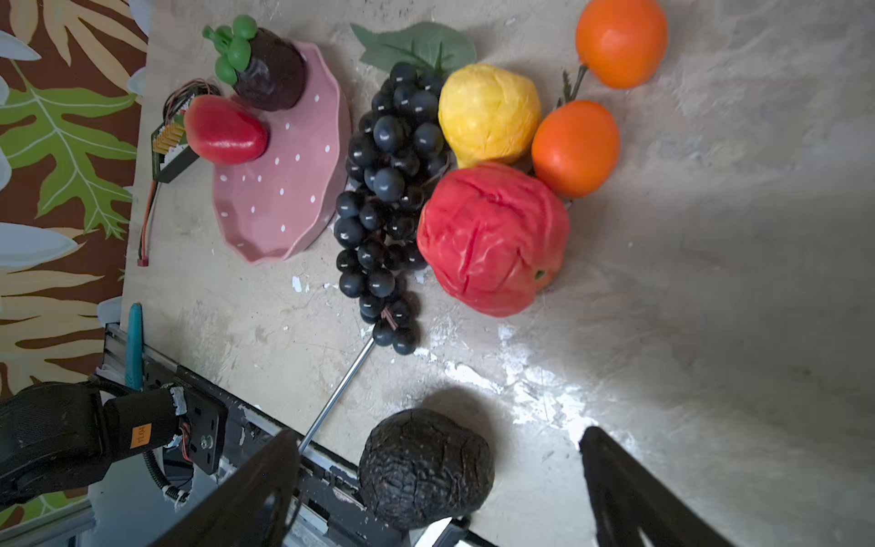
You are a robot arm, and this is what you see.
<question>Compared with the left side of the image, does the right side show more or less of the pink dotted fruit bowl located at 275,196?</question>
<answer>less</answer>
<question>If the robot must leave behind whichever item appears nearer the bottom of the photo, which of the dark bumpy avocado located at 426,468 or the lemon does it take?</question>
<answer>the lemon</answer>
